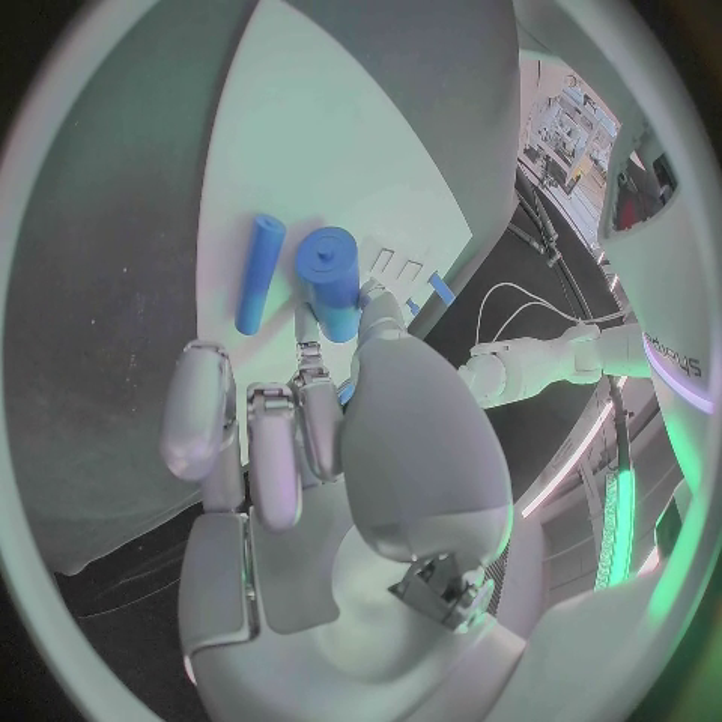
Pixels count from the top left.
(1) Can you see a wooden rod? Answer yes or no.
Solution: no
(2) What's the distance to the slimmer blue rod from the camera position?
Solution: 0.081 metres
